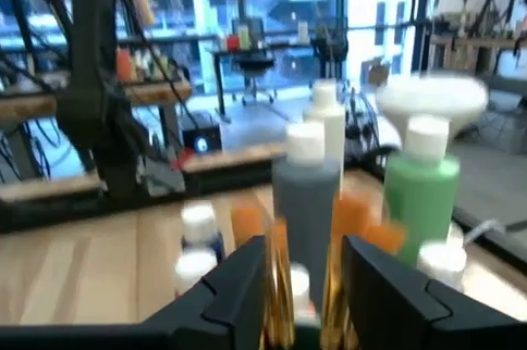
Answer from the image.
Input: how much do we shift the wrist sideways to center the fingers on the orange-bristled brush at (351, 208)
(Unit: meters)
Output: 0.015m to the right
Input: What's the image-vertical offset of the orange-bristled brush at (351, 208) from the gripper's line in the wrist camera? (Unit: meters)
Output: 0.007m up
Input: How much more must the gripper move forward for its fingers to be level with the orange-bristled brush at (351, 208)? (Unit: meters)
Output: 0.018m
